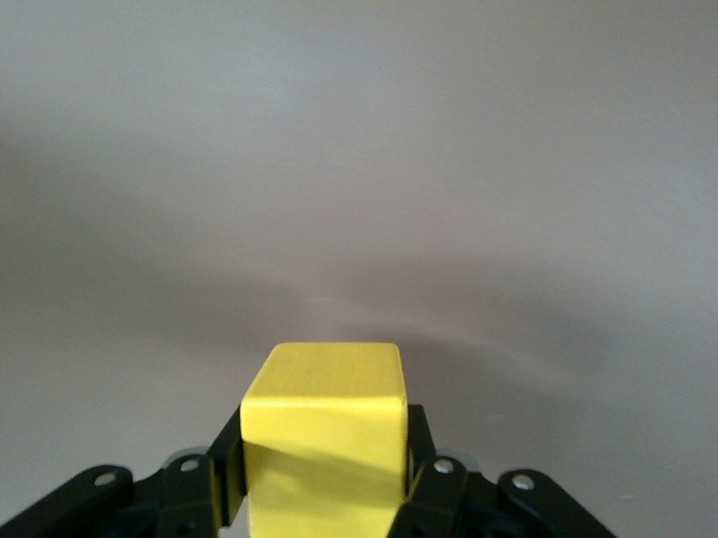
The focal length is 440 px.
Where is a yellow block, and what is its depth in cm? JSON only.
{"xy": [325, 404], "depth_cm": 12.7}
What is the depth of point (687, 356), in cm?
25.0
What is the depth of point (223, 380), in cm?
28.6
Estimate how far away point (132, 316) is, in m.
0.283
